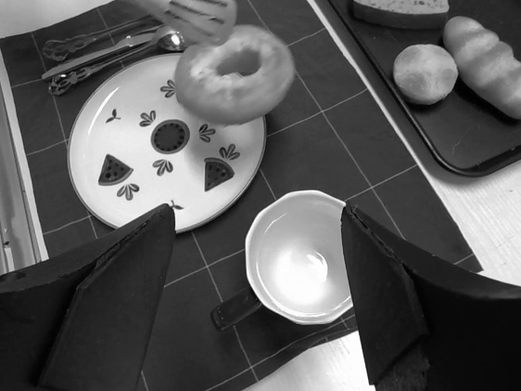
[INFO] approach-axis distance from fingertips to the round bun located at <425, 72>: 8.8 in
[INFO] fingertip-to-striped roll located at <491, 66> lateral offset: right 8.7 in
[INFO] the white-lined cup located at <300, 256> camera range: 12.9 in
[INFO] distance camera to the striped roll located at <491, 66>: 13.9 in
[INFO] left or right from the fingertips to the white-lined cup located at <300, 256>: right
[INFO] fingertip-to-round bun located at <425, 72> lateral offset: right 6.2 in
